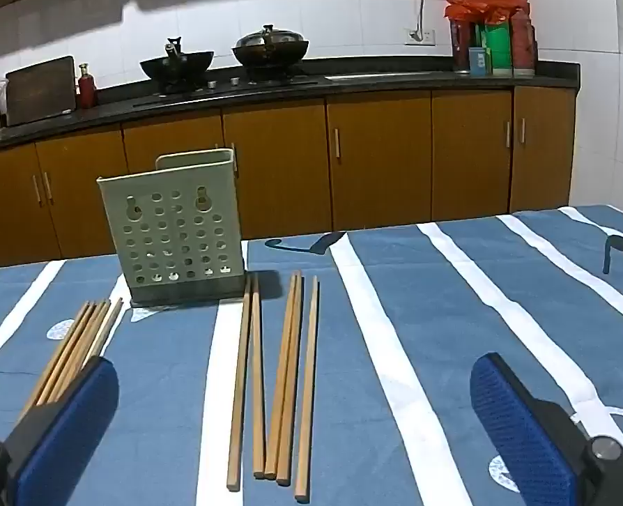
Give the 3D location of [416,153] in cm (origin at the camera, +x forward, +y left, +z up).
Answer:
(162.7, -41.6, 39.0)

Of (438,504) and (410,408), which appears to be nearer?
(438,504)

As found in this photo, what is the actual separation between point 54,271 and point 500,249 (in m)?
0.595

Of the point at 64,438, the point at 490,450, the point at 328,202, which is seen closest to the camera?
the point at 64,438

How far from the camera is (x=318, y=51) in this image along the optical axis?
1937 mm

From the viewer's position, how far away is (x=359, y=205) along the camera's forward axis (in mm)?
1692

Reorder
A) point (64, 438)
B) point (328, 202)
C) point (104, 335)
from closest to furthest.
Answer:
point (64, 438) < point (104, 335) < point (328, 202)

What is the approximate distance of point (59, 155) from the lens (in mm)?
1425

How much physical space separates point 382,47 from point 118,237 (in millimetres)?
1946

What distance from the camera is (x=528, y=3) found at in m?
1.749

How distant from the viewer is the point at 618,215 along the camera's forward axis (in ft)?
1.918

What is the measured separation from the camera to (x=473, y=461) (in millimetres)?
235

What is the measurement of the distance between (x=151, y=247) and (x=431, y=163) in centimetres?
144.3

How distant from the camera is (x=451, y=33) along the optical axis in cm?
192.6

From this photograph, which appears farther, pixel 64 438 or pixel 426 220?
pixel 426 220

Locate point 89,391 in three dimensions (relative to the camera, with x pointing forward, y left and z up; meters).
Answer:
(0.087, 0.052, -0.033)

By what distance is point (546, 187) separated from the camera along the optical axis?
69.35 inches

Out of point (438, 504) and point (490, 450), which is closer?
point (438, 504)

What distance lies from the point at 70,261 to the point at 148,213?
24.1 centimetres

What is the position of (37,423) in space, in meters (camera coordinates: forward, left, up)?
(0.069, 0.056, -0.035)

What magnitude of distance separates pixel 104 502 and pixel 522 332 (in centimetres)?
35.6

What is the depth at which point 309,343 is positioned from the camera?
360 mm

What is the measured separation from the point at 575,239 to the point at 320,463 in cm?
47.9
